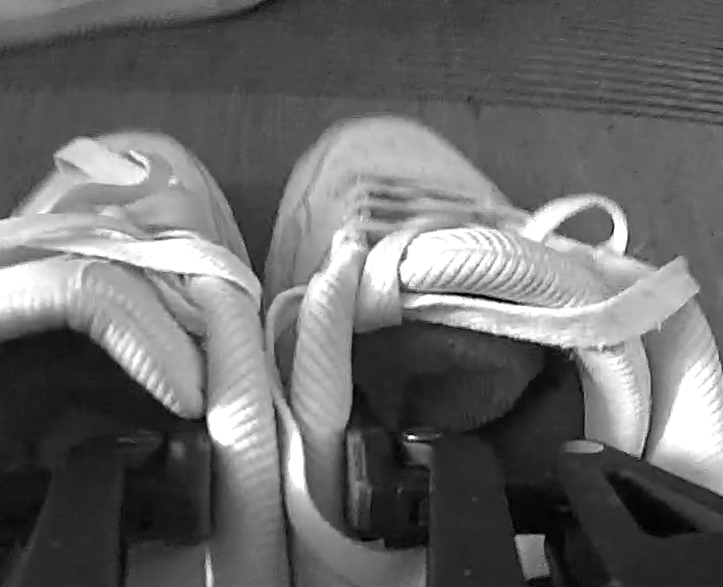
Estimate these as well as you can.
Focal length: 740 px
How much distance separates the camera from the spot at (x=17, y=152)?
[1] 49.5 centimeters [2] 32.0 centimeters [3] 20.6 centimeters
[2]
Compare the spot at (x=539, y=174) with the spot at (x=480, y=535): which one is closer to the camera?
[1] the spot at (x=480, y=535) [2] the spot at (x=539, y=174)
[1]
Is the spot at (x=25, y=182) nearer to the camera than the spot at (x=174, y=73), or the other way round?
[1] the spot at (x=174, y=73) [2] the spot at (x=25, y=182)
[2]
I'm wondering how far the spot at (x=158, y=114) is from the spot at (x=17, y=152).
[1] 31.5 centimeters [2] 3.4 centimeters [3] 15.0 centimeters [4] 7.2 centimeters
[4]
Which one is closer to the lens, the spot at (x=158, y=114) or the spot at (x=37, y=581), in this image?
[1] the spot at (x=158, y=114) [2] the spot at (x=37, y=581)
[2]
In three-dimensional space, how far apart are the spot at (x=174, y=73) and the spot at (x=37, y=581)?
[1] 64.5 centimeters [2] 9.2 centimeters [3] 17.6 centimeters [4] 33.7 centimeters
[4]
